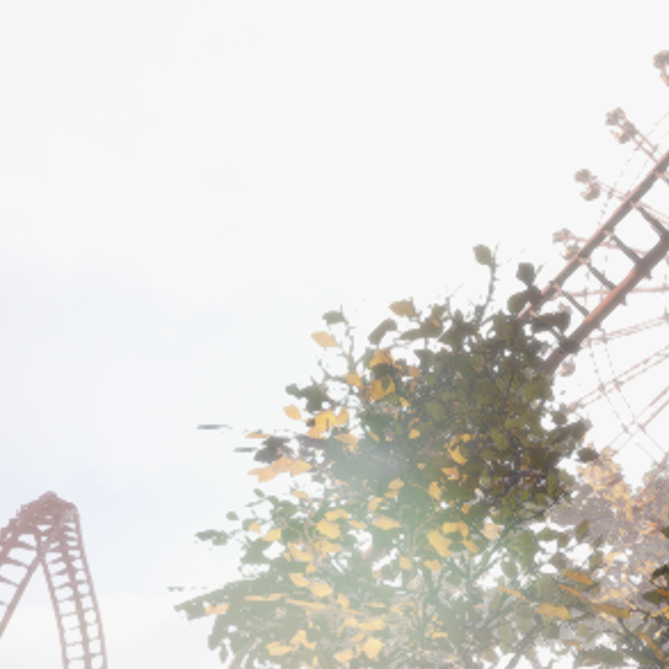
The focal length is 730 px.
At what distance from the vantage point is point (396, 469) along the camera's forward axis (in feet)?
18.4

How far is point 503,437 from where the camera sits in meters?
5.59

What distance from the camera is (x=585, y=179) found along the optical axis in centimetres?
6689

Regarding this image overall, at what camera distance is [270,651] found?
603 cm

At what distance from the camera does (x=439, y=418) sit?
5763 mm

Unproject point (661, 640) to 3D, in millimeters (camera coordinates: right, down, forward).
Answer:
(2659, 2520, 5755)

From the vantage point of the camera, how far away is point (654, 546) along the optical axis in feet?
254

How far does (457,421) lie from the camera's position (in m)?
5.98

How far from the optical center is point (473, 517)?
5616mm

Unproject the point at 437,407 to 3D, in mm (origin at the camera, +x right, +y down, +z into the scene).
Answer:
(807, 611, 5722)

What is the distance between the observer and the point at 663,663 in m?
4.35
